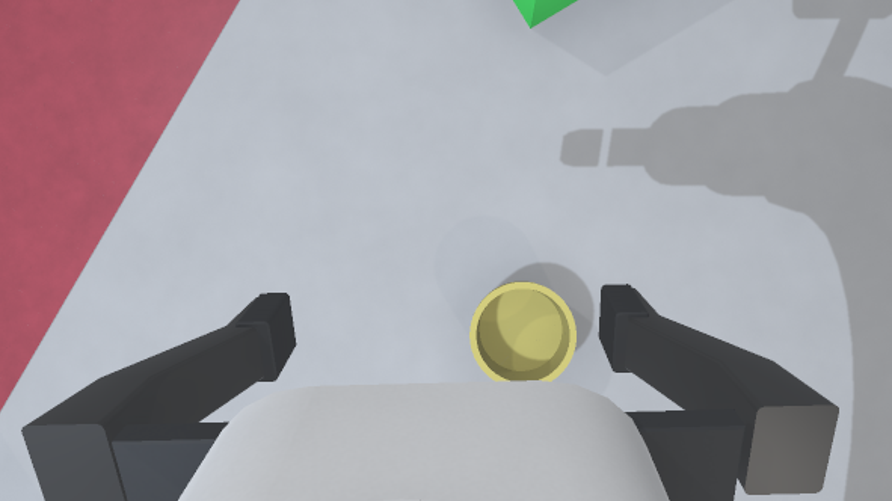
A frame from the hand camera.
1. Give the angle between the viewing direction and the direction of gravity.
5 degrees
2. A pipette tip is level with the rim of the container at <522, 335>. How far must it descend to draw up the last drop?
3.1 cm
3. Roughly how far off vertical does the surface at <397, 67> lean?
90 degrees
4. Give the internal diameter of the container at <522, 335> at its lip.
6.3 cm
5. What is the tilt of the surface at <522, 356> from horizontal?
0 degrees
